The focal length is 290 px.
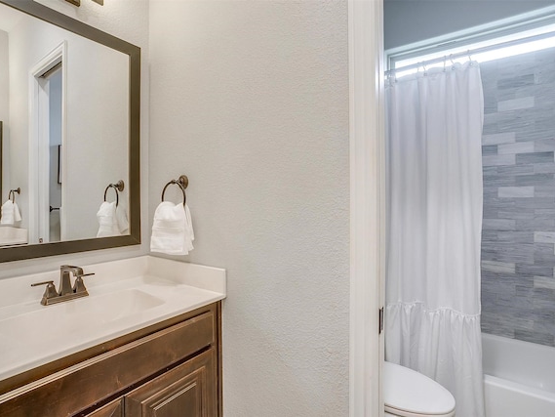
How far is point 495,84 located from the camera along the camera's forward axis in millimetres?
1992

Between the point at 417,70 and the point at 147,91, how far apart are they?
163 cm

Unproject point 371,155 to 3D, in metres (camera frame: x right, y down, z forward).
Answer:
(0.27, -0.15, 0.84)

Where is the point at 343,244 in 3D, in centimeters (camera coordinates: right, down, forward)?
(20, 11, 87)

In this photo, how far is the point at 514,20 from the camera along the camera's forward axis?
1915 mm

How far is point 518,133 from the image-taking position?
1.93m

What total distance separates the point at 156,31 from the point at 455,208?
1848 mm

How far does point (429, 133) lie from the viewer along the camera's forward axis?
1766mm

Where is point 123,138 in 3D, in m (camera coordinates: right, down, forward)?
(-0.71, -0.32, 1.34)

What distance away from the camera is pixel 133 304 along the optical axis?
1.19 meters

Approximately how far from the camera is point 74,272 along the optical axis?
3.56ft

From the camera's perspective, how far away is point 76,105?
1179 mm

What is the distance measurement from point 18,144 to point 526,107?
2721 millimetres

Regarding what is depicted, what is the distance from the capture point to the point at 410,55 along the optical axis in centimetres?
222

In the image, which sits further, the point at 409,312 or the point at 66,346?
the point at 409,312

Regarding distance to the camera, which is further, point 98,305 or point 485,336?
point 485,336

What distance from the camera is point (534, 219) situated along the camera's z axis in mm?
1888

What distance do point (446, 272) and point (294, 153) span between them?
1311 millimetres

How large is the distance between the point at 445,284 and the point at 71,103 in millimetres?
2074

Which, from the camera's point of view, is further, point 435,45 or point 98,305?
point 435,45

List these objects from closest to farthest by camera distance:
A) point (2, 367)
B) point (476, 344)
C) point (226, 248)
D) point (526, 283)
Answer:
point (2, 367)
point (226, 248)
point (476, 344)
point (526, 283)

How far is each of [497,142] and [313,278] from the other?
187cm

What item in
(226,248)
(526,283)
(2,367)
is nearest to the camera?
(2,367)
